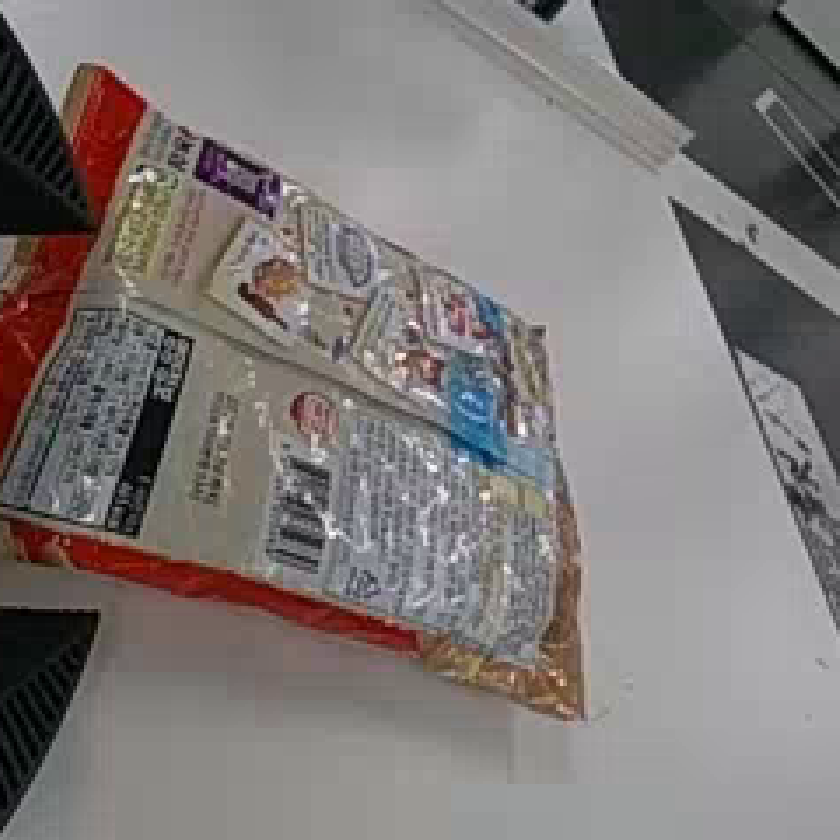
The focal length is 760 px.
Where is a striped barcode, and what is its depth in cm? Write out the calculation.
Location: (306, 481)
Edges: (292, 569), (310, 462)
Apparent size = sqrt((310 - 292)**2 + (569 - 462)**2) = 109 px
True size ~ 3.0 cm
Distance from the camera = focal length * true size / apparent size = 760 * 3.0 / 109 = 20.9 cm
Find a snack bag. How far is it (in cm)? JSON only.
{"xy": [236, 411], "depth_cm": 20.8}
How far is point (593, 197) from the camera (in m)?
0.571
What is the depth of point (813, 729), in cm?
36.6
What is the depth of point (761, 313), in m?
3.063
